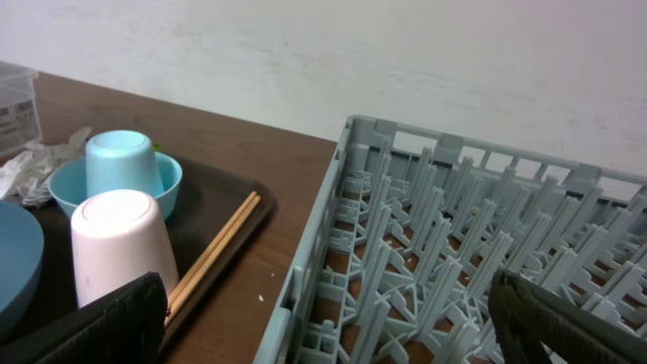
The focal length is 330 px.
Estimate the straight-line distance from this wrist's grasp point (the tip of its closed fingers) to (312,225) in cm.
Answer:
14.2

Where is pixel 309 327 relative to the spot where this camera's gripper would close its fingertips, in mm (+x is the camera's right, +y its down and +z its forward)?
(-8, 81, 164)

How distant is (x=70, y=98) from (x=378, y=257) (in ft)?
2.142

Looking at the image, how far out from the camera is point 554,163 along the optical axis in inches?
17.72

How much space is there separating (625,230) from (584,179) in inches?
3.05

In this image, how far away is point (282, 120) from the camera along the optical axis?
0.627m

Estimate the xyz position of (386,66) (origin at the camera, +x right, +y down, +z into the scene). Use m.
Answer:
(0.110, -0.189, 0.542)

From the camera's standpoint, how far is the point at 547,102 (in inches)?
20.27

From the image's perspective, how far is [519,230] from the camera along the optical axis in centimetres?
42.9

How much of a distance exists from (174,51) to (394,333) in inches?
23.69

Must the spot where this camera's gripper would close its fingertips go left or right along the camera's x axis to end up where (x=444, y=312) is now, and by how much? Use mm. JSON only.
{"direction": "right", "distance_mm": 111}

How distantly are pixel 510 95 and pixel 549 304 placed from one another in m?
0.545

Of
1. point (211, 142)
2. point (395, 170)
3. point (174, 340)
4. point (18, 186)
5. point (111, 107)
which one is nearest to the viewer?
point (174, 340)

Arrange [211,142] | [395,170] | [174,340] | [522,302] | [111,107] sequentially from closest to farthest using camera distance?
[522,302], [174,340], [395,170], [211,142], [111,107]

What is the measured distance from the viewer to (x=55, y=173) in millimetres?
308

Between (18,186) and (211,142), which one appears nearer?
(18,186)

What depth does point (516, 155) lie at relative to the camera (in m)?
0.453

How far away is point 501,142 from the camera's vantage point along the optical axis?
1.830 feet

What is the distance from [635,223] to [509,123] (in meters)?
0.216

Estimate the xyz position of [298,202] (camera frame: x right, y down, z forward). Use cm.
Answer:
(-2.8, 2.9, 42.8)

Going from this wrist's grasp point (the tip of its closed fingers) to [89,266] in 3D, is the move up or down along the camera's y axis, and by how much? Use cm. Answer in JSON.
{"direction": "down", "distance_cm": 2.2}

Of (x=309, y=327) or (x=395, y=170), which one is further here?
(x=395, y=170)

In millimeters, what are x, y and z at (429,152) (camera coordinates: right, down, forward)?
(148, -39, 446)

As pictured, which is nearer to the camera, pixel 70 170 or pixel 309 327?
pixel 309 327

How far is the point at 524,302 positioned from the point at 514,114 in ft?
1.805

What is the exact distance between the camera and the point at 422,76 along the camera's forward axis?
53.7 centimetres

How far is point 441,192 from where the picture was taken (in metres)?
0.344
